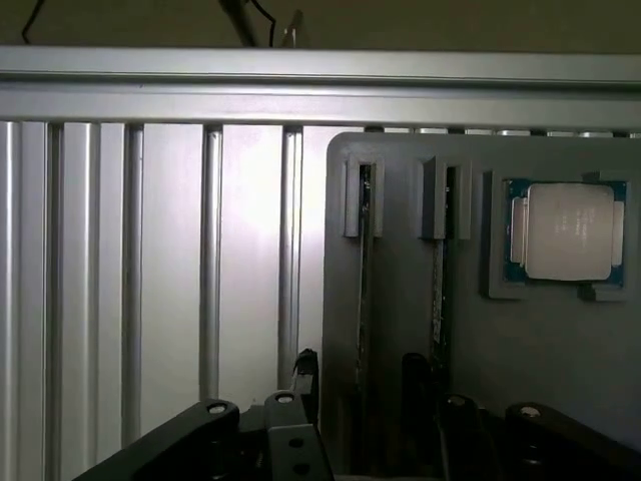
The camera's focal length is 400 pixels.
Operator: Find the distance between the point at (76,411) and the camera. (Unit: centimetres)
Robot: About 19.7cm.
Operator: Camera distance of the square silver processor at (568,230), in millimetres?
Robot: About 169mm.
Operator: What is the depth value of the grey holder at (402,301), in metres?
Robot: About 0.184m.
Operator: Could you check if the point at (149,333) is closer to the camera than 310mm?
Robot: Yes.
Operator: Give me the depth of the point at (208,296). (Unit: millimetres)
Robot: About 196mm.
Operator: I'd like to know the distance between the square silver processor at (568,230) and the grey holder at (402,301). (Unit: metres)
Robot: About 0.078m.
